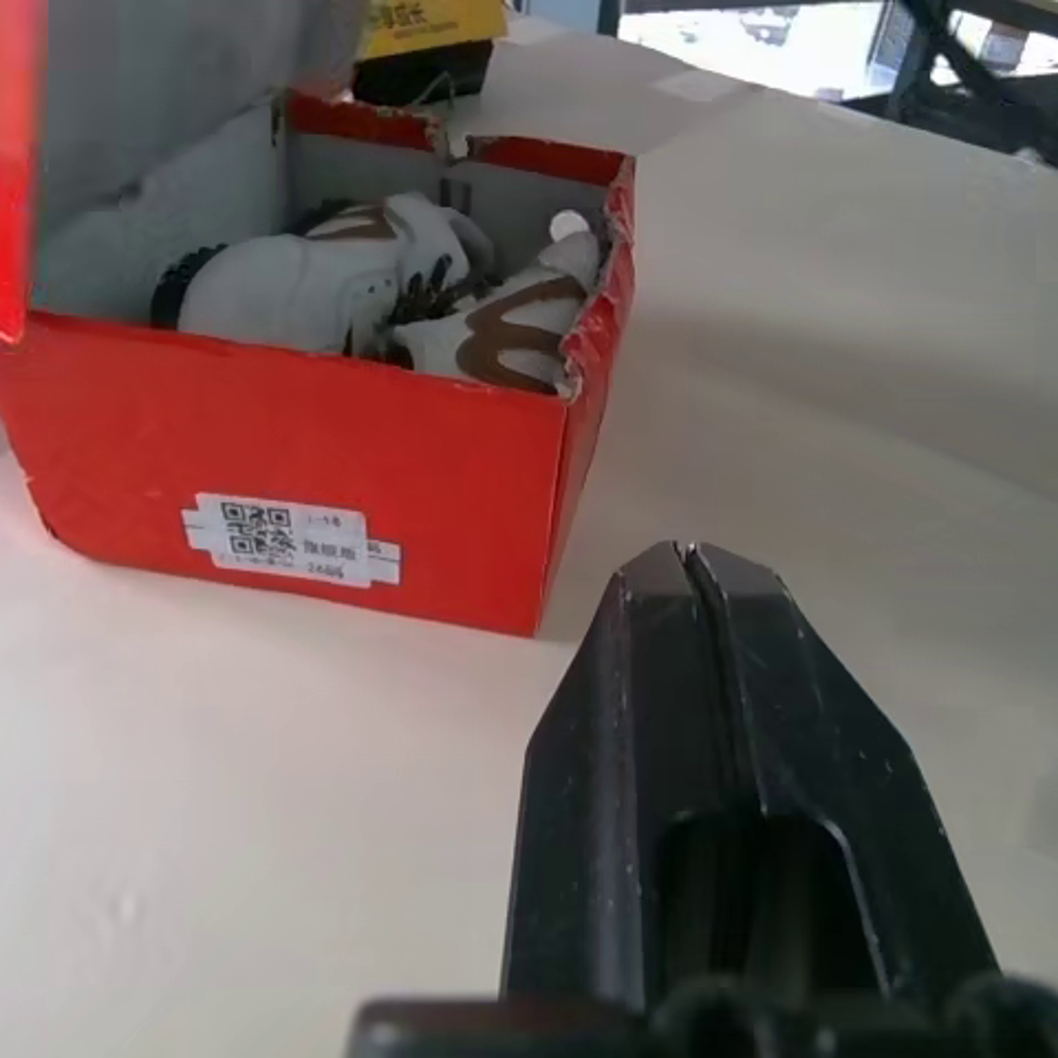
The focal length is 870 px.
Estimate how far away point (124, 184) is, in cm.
24.4
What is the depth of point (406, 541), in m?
0.238
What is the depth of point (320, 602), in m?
0.259
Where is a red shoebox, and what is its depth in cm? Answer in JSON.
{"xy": [336, 479], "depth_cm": 22.8}
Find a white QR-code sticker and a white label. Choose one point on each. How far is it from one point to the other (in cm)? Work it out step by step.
White QR-code sticker: at (276, 538), depth ≈ 24.5 cm
White label: at (697, 87), depth ≈ 75.4 cm
Offset in the image plane ≈ 42.7 cm
Depth offset = 75.4 − 24.5 = 50.9 cm
Straight-line distance = √(offset in the image plane² + depth offset²) = √(42.7² + 50.9²) = 66.4 cm
